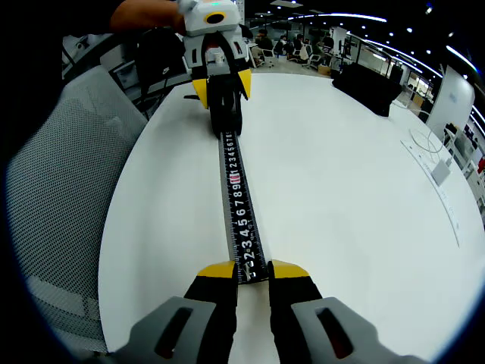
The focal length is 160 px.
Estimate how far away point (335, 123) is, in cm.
25.8
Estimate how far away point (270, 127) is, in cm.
24.1
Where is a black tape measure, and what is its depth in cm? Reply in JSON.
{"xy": [241, 227], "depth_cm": 13.6}
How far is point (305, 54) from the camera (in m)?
3.256
